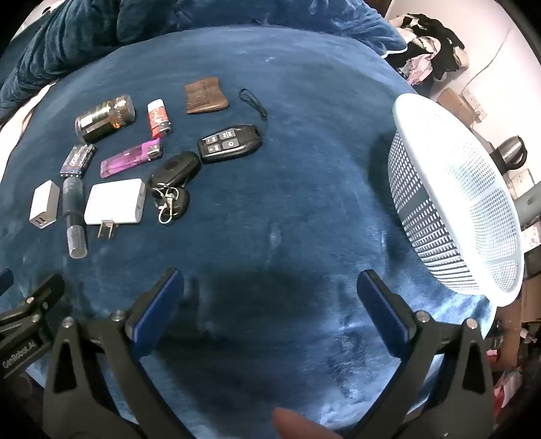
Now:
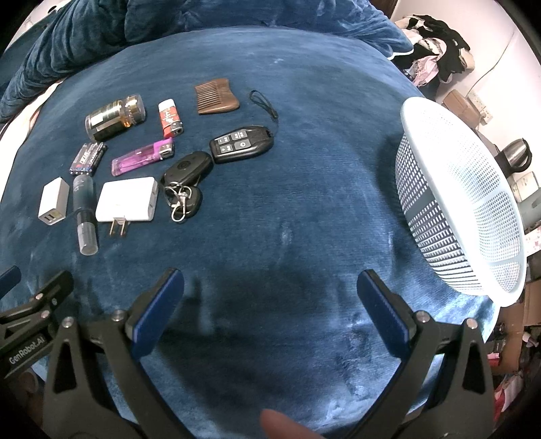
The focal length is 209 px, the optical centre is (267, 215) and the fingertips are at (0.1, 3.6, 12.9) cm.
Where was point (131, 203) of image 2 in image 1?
[119, 205]
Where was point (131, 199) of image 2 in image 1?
[119, 201]
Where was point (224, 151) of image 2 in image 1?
[212, 150]
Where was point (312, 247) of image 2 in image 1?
[302, 247]
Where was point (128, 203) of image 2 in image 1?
[116, 205]
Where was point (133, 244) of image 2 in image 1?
[121, 246]
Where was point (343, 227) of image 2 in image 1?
[333, 226]
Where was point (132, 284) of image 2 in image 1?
[120, 288]
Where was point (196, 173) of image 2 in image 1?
[184, 174]
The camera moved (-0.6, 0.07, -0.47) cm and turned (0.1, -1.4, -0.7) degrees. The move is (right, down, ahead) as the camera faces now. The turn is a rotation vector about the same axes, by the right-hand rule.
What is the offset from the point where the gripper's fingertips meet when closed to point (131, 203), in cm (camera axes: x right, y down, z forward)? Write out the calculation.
In image 1: (119, 205)
Lens distortion: too large to triangulate
Estimated depth ≈ 16.1 cm
Right of the camera ≈ -12.4 cm
Down from the camera ≈ -1.1 cm
From the fingertips = (right, down, depth) - fingertips = (-12.4, -1.1, 16.1) - (0.1, 3.6, 12.9) = (-12.5, -4.7, 3.2) cm
If I closed now, would that point be between the fingertips? no
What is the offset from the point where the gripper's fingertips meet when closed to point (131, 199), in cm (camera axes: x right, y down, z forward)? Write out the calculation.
In image 1: (119, 201)
Lens distortion: too large to triangulate
Estimated depth ≈ 16.3 cm
Right of the camera ≈ -12.6 cm
Down from the camera ≈ -1.6 cm
From the fingertips = (right, down, depth) - fingertips = (-12.6, -1.6, 16.3) - (0.1, 3.6, 12.9) = (-12.7, -5.2, 3.4) cm
If I closed now, would that point be between the fingertips? no
